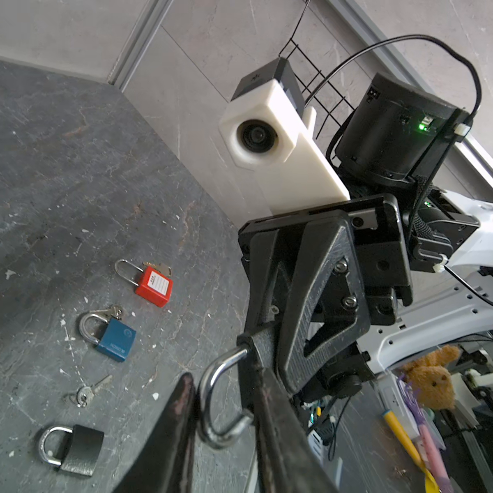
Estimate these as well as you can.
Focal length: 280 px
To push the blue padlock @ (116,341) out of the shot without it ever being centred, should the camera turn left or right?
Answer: right
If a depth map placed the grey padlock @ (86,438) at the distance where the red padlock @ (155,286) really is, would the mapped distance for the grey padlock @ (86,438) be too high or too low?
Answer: too high
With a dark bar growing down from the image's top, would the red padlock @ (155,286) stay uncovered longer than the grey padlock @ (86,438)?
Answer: no
